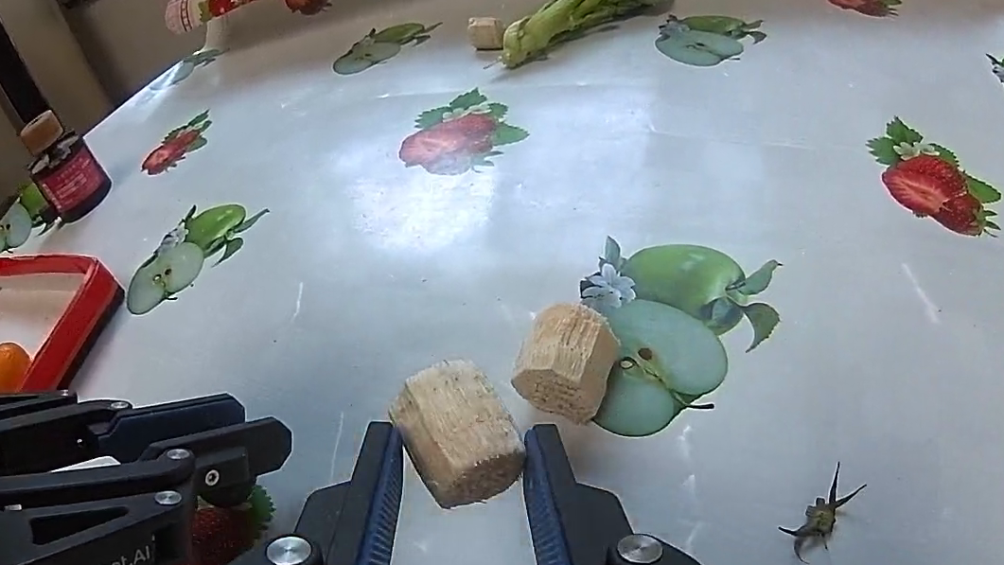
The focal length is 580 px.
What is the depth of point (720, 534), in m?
0.15
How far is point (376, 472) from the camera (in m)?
0.10
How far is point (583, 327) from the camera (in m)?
0.18
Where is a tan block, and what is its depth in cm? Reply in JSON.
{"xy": [455, 426], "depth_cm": 12.4}
